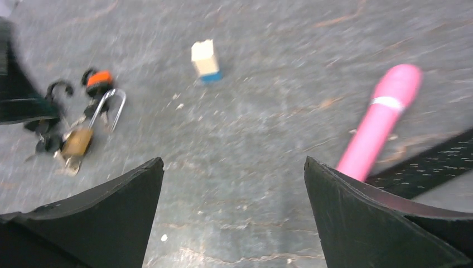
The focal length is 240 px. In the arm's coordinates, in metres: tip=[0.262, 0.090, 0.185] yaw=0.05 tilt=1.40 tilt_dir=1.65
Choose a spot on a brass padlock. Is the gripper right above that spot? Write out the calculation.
Brass padlock: at (74, 148)
Going straight down, the gripper lands at: (260, 216)
Offset right in the picture ≈ -0.285 m
Offset up in the picture ≈ 0.107 m
Picture right, in the arm's axes = (cos(yaw), sin(yaw)) = (cos(0.05), sin(0.05)) = (0.999, 0.050)
Picture up, in the arm's axes = (-sin(yaw), cos(yaw)) = (-0.050, 0.999)
Move = offset right · picture right + offset up · picture up = -0.285 · (0.999, 0.050) + 0.107 · (-0.050, 0.999) = (-0.290, 0.093) m
Goal = tip + move = (0.262, 0.090) + (-0.290, 0.093) = (-0.028, 0.183) m
Distance to move = √((-0.290)² + 0.093²) = 0.305 m
Lined up (within 0.02 m)? 0.305 ≥ 0.02, so no
